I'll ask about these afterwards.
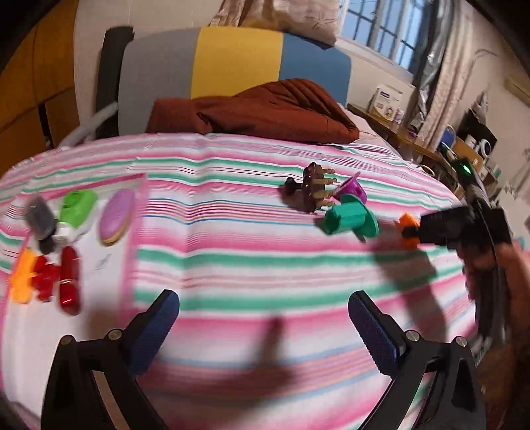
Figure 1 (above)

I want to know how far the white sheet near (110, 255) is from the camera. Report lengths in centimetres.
Its depth is about 16.8 cm.
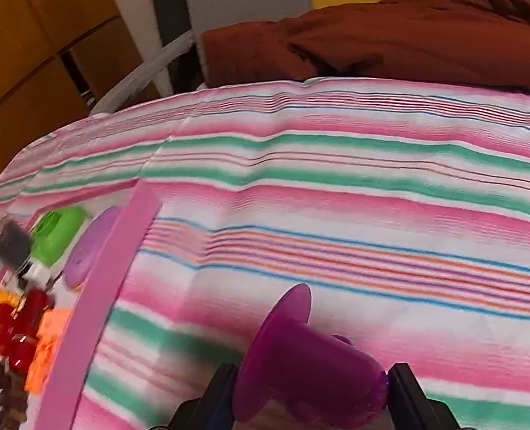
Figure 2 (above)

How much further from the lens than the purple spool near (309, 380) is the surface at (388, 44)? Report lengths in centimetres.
Roughly 20.9 cm farther from the camera.
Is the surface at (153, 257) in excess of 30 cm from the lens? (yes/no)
No
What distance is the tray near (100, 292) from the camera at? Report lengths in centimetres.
I'd say 20.5 cm.
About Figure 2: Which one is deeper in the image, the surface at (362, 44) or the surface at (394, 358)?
It's the surface at (362, 44).
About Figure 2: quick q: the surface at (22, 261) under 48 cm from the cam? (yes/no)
Yes
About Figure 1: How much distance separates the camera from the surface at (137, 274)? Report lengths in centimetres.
I'd estimate 16.4 cm.
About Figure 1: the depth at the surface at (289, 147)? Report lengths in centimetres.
About 38.9 cm from the camera.
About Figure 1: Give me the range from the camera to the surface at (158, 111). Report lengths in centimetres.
The camera is 34.2 cm from the surface at (158, 111).
